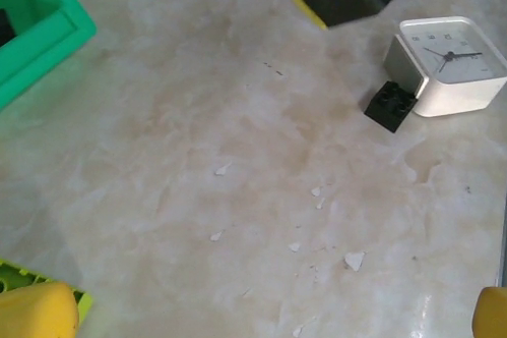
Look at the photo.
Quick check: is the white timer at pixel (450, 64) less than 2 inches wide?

No

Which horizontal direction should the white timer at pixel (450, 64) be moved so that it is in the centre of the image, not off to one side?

Left

